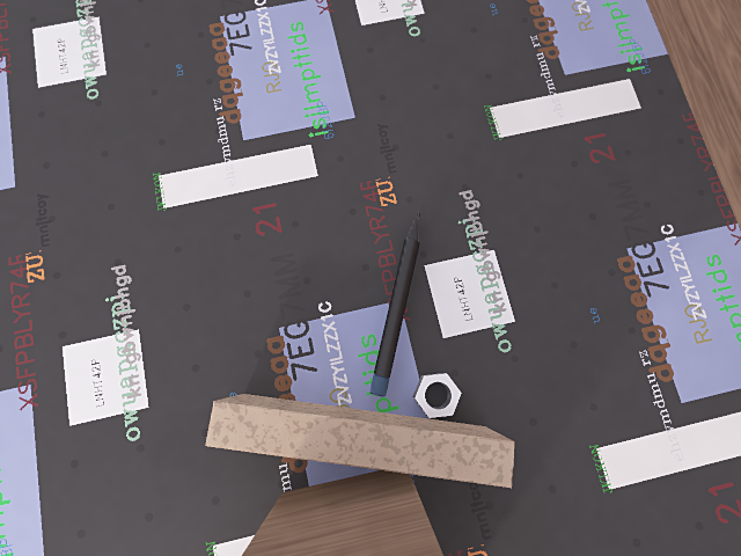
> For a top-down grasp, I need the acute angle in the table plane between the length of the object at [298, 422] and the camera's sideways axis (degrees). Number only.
7
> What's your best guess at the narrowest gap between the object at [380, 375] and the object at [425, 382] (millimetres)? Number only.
18
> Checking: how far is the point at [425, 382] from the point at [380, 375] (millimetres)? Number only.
29
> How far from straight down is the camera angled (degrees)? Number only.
11
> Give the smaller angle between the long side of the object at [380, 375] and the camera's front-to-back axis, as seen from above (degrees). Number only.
10
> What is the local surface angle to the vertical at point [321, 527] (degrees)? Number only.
0
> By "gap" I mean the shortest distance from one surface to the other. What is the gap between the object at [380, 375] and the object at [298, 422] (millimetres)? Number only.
10
